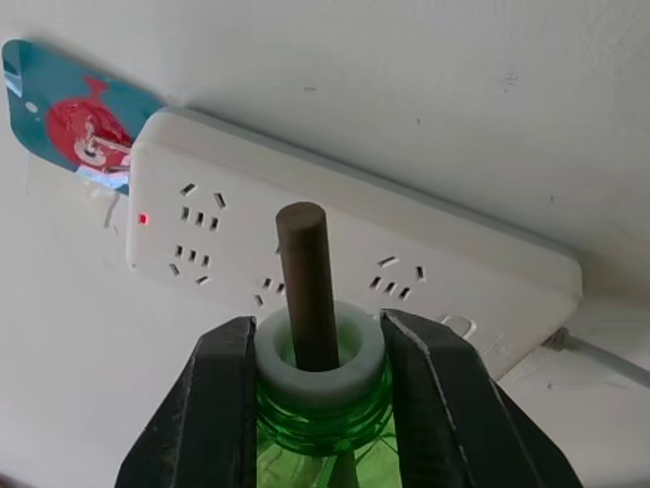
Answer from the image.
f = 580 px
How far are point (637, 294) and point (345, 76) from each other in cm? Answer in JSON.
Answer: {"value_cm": 15.4}
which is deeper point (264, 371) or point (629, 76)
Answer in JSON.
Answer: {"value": "point (629, 76)"}
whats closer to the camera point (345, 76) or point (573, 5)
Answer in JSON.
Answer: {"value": "point (573, 5)"}
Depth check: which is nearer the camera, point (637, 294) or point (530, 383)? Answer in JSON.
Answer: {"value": "point (637, 294)"}
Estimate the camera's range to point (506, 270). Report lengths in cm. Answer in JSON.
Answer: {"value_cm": 23.0}
